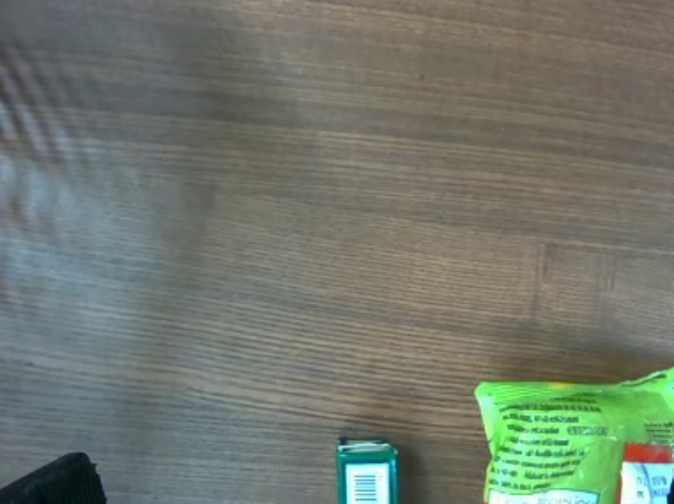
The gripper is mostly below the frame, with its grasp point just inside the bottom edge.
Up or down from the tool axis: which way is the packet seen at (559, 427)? For pointing at the packet seen at (559, 427), the required vertical shift in gripper coordinates is down.
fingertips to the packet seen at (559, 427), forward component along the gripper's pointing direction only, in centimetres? Counting only the direction the gripper points, the packet seen at (559, 427) is ahead of the jaw tips by 11.8 centimetres.
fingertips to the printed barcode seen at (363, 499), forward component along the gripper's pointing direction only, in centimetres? Counting only the direction the gripper points, the printed barcode seen at (363, 499) is ahead of the jaw tips by 9.7 centimetres.
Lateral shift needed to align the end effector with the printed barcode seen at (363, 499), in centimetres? The lateral offset of the printed barcode seen at (363, 499) from the gripper fingertips is 1.0 centimetres left.
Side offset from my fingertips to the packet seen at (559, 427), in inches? Taken left-right from the claw, the packet seen at (559, 427) is located 2.8 inches right.
